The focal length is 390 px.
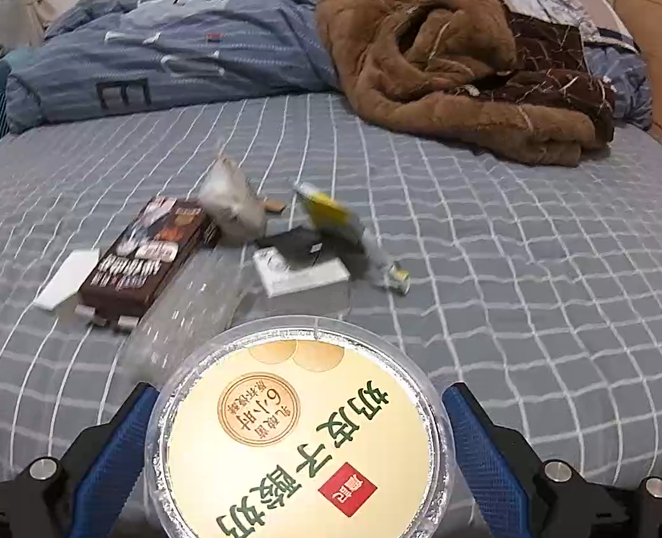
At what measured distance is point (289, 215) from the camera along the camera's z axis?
0.471m

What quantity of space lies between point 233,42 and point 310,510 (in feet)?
3.118

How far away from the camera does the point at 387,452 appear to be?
0.092 metres

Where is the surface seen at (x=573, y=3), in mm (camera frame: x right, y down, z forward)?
(722, -780, 786)

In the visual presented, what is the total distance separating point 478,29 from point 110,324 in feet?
2.672

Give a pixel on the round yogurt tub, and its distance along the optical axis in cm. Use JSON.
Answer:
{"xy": [298, 456], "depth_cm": 8.9}

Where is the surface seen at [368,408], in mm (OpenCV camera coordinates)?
(10, 37, 99)

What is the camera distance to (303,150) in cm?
63.9

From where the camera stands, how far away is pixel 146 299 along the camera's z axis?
30.3 centimetres

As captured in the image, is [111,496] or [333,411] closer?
[111,496]

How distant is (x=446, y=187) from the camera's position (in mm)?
534

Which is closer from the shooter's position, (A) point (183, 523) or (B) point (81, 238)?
(A) point (183, 523)

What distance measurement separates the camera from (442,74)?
2.271 ft

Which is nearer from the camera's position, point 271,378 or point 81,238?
point 271,378

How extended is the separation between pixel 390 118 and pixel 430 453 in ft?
2.299

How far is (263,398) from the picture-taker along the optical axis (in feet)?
0.323

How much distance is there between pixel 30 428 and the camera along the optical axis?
0.796ft

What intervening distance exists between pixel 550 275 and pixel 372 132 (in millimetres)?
444
